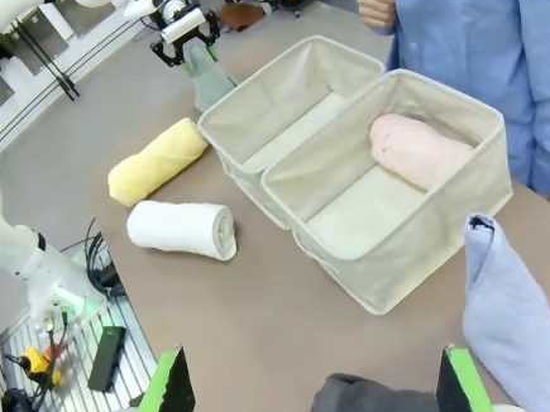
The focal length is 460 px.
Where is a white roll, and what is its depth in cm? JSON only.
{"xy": [172, 228], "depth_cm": 74.9}
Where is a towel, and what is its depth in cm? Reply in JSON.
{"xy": [406, 143], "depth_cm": 64.3}
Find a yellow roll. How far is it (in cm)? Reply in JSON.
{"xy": [172, 152], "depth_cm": 89.2}
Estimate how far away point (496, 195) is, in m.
0.598
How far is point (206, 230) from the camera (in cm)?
71.2
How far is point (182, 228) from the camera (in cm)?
73.7
